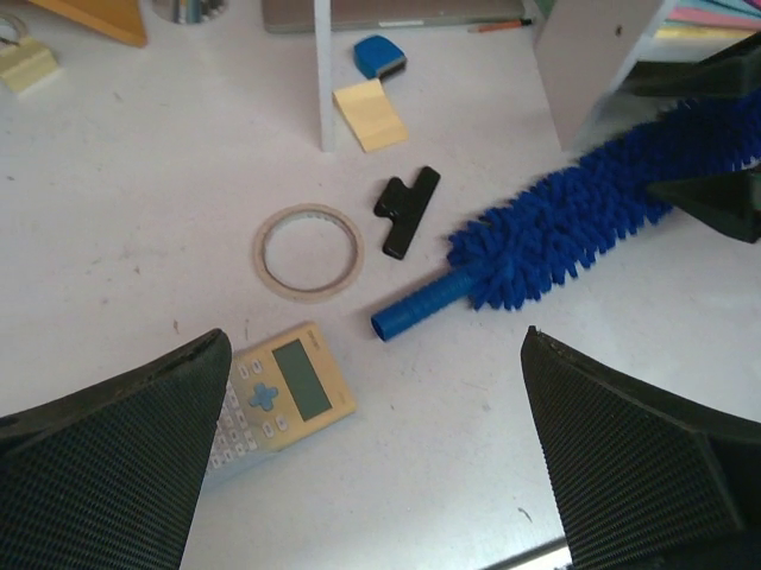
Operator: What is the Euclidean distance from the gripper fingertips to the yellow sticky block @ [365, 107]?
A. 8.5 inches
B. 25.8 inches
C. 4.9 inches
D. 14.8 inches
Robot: D
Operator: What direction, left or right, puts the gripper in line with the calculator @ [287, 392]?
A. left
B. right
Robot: A
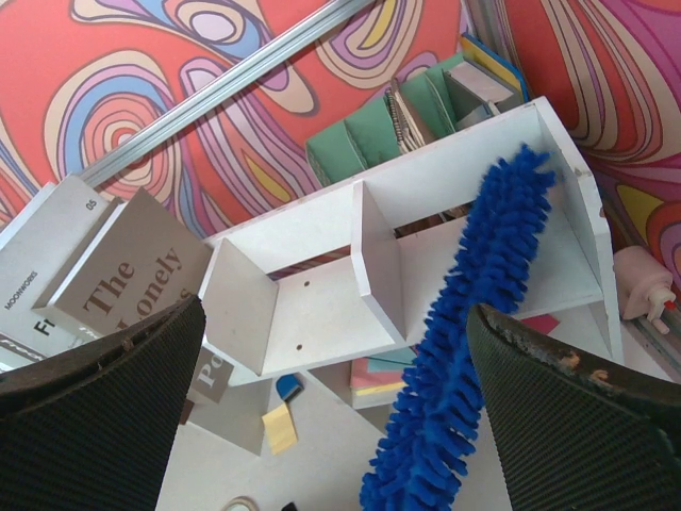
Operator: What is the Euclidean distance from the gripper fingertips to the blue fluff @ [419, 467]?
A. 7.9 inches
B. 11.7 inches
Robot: A
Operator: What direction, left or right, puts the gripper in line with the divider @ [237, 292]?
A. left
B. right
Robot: A
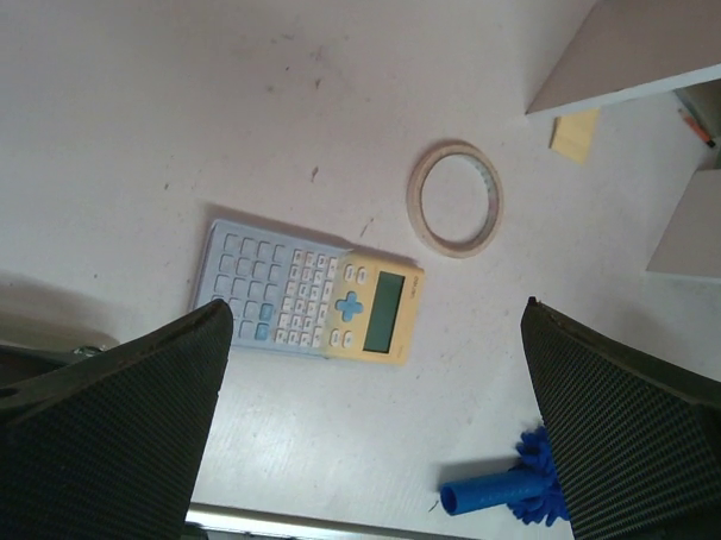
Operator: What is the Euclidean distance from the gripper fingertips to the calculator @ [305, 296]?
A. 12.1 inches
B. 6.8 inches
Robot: B
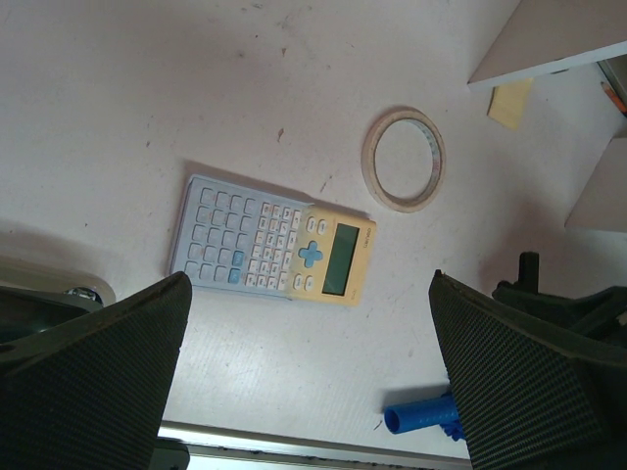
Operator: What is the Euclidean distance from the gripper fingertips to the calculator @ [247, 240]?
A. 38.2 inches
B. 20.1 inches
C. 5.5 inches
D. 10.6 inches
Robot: C
